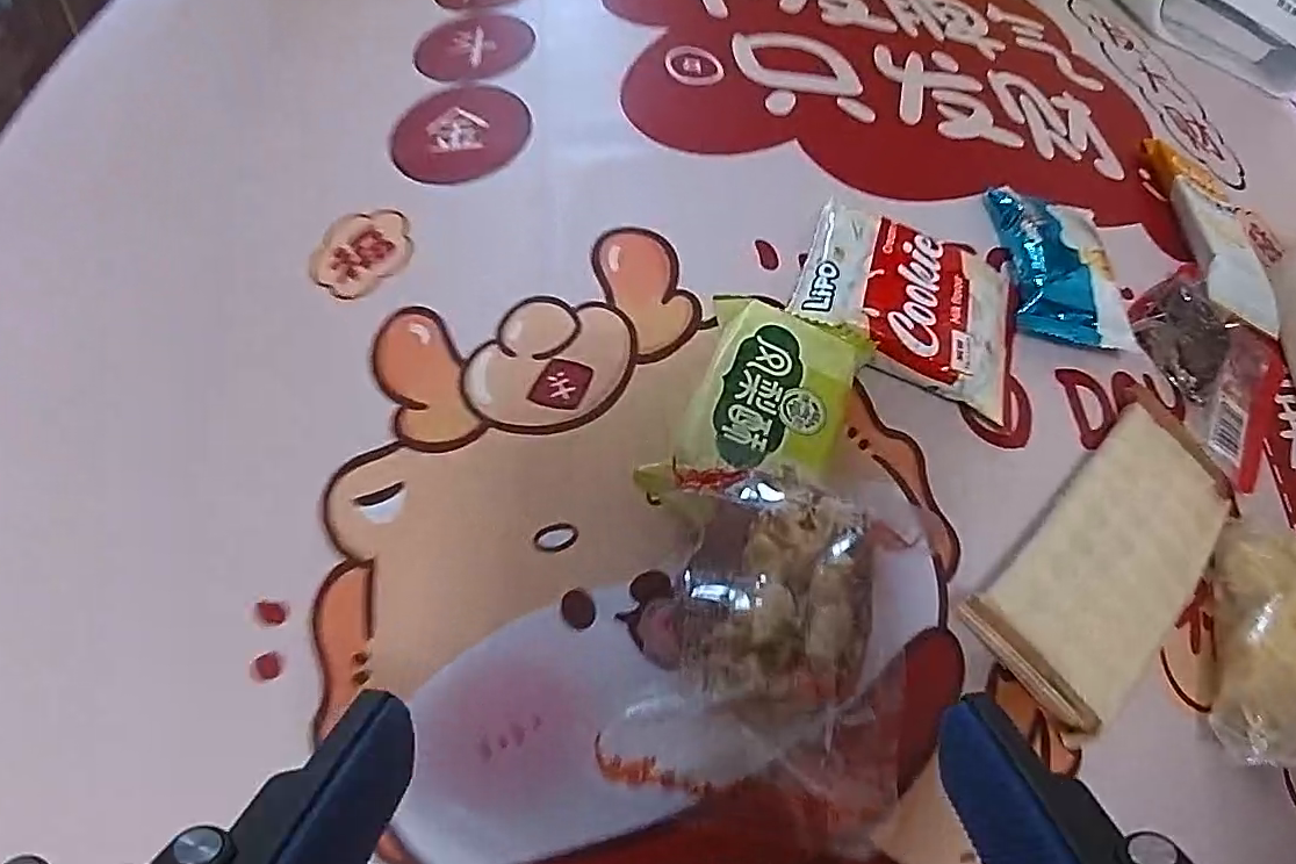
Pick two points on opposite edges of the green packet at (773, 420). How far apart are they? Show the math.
True size: about 3.9 cm
Opposite edges: (695, 392), (838, 444)
Size in the image = sqrt((838 - 695)^2 + (444 - 392)^2) = 152 px
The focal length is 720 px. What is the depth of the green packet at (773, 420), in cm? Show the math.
Distance = focal length * true size / size in the image = 720 * 3.9 / 152 = 18.5 cm
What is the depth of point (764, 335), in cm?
18.8
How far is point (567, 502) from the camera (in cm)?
18.4
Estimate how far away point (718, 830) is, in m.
0.157
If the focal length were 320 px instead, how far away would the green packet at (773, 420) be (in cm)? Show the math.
Distance = focal length * true size / size in the image = 320 * 3.9 / 152 = 8.2 cm
